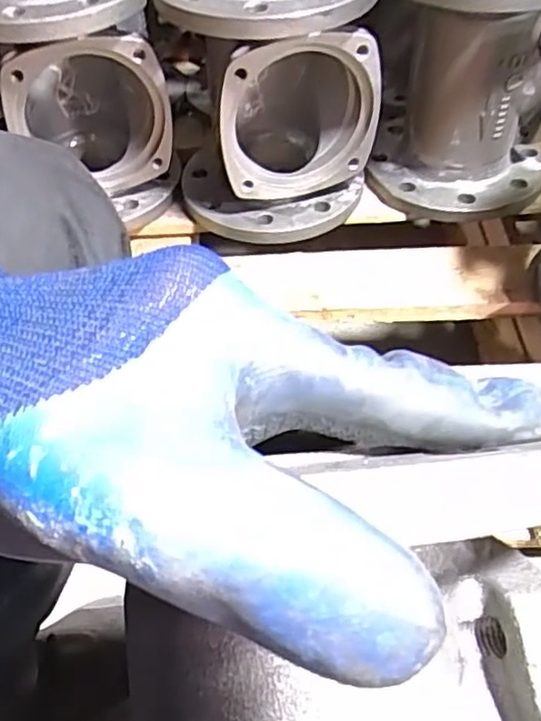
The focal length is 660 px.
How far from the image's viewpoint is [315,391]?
15.4 cm

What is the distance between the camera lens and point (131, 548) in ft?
0.370

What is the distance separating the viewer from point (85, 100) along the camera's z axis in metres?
0.719

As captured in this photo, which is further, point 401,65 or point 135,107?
point 401,65

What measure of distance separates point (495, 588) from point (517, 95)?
0.553 m

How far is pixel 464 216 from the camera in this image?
674 millimetres

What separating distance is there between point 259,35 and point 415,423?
45.0cm

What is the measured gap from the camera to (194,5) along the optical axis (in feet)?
1.758

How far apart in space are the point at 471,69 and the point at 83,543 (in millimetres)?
615

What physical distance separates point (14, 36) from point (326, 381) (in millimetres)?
517

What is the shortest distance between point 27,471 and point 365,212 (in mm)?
634

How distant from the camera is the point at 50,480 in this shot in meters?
0.117

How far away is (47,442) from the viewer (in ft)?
0.391

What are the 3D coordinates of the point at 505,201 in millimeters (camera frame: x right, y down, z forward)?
(230, -157, 669)

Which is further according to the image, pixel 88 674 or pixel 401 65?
pixel 401 65

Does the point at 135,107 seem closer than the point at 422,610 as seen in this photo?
No

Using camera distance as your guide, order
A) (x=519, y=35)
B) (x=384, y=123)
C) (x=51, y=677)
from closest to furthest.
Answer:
(x=51, y=677) < (x=519, y=35) < (x=384, y=123)

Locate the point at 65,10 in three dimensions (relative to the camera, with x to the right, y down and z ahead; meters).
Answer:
(-0.167, -0.285, 0.535)

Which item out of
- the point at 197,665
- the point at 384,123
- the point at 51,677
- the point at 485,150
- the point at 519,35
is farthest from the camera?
the point at 384,123

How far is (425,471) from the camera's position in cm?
13.7

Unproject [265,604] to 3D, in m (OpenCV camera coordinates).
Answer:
(-0.001, 0.041, 0.112)

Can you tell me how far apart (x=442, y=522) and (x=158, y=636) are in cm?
9.4

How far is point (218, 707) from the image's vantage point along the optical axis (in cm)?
17.3
